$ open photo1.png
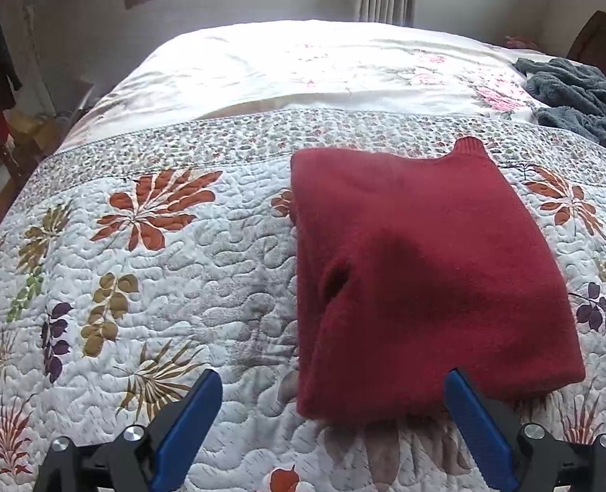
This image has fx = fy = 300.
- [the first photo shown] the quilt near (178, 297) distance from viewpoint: 25.2 centimetres.
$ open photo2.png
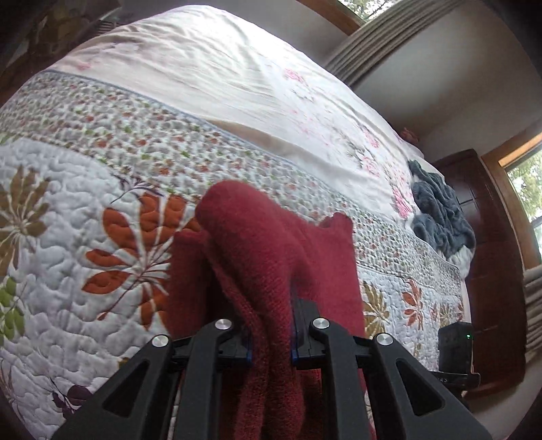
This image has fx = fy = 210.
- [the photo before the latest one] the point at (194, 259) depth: 28.2 centimetres.
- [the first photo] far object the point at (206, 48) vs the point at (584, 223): The point at (206, 48).
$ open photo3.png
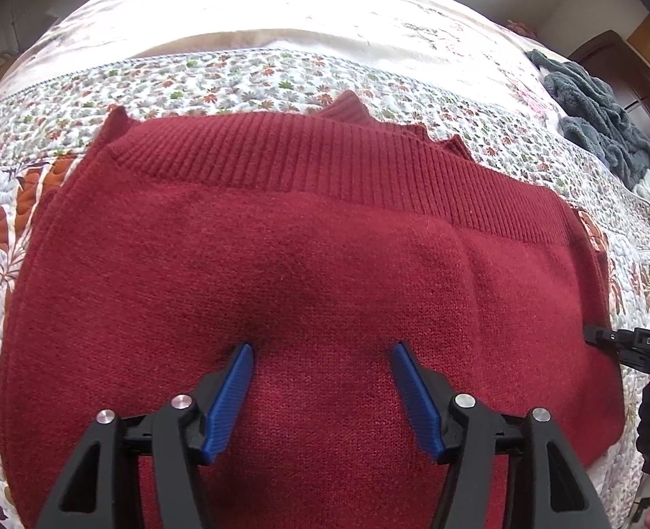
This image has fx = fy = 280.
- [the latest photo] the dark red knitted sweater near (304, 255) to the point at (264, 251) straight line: 1.9 centimetres.
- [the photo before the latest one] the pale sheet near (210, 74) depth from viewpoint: 36.3 centimetres.
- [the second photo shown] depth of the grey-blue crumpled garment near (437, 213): 73.6 centimetres.
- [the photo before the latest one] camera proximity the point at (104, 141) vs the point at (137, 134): The point at (104, 141).
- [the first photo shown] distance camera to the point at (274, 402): 19.4 centimetres.
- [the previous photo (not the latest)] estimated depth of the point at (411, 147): 111.7 centimetres.
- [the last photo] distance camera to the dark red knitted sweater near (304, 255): 12.9 centimetres.
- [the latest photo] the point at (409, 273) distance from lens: 13.5 centimetres.
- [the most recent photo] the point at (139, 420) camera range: 6.3 centimetres.
